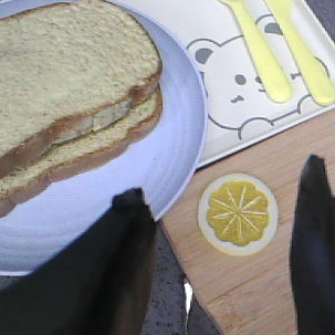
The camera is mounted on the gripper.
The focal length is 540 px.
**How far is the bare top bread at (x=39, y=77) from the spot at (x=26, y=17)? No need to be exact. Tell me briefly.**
I'd say 6 centimeters.

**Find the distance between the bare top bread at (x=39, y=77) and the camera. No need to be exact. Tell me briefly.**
I'd say 36 centimeters.

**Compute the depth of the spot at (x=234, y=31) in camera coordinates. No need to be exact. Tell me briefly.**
46 centimeters, roughly.

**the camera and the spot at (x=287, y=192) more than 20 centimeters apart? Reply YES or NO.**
YES

